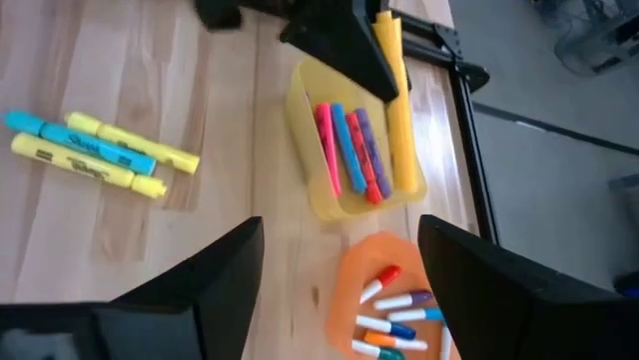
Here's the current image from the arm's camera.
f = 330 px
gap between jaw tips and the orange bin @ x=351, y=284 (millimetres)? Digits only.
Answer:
270
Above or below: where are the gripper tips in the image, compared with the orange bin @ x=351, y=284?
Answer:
above
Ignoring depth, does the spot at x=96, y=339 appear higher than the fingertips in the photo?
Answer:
no
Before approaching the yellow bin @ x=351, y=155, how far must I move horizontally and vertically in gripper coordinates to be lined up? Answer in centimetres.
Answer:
3.2 to the right, then 6.1 down
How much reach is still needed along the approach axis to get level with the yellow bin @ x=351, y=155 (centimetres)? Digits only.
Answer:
30.2
